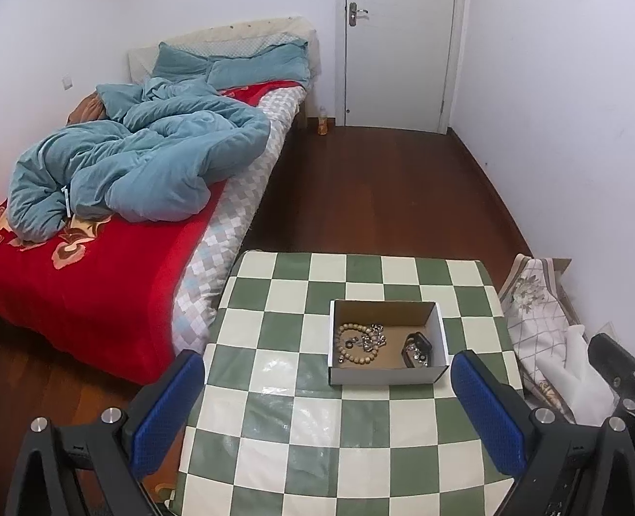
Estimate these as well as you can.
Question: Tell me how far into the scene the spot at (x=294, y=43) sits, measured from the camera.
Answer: approx. 173.1 centimeters

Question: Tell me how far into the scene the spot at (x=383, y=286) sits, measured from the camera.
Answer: approx. 60.3 centimeters

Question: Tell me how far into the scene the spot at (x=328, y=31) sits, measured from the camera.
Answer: approx. 175.8 centimeters

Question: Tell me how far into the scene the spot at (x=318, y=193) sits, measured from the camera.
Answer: approx. 166.0 centimeters

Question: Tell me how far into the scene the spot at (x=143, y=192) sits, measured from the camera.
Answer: approx. 62.0 centimeters

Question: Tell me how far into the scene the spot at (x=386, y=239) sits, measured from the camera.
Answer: approx. 138.5 centimeters

